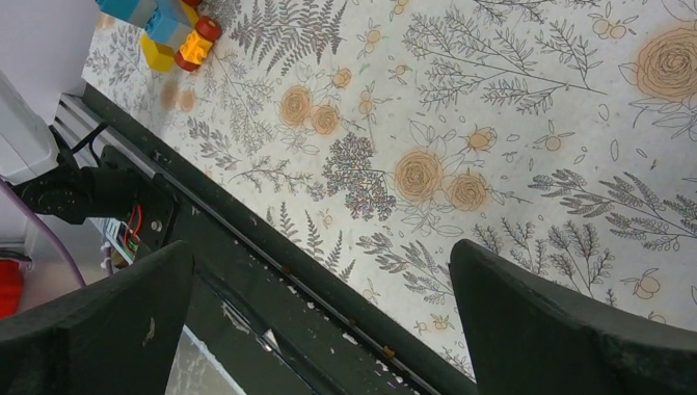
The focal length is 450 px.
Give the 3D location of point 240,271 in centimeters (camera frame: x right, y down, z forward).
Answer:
(-11.1, 7.6, 45.4)

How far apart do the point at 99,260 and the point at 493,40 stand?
1.911 feet

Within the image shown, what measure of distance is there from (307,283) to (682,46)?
12.43 inches

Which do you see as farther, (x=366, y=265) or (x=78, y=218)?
(x=78, y=218)

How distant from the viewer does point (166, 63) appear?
0.538 meters

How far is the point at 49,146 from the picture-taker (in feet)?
1.427

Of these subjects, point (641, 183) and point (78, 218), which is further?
point (78, 218)

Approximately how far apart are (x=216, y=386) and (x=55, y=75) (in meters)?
0.582

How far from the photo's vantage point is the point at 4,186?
434 millimetres

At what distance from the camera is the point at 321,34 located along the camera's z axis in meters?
0.416

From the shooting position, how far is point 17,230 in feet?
2.559

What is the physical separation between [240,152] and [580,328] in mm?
426

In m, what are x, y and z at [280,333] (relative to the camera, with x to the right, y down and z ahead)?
(-0.063, 0.126, 0.416)

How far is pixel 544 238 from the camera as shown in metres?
0.297

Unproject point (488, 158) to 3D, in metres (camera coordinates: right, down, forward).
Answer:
(0.098, -0.027, 0.322)

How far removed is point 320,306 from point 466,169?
0.570 feet

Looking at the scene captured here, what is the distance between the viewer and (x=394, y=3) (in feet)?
1.226

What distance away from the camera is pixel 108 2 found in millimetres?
430

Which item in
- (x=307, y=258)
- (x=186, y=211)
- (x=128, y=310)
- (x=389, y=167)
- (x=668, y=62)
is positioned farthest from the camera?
(x=186, y=211)

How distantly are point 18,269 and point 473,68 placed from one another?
85.1 cm

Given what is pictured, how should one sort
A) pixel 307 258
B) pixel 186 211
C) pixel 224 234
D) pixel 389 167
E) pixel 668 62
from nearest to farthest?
pixel 668 62
pixel 389 167
pixel 307 258
pixel 224 234
pixel 186 211

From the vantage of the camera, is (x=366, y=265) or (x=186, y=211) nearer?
(x=366, y=265)

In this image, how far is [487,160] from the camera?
322 mm
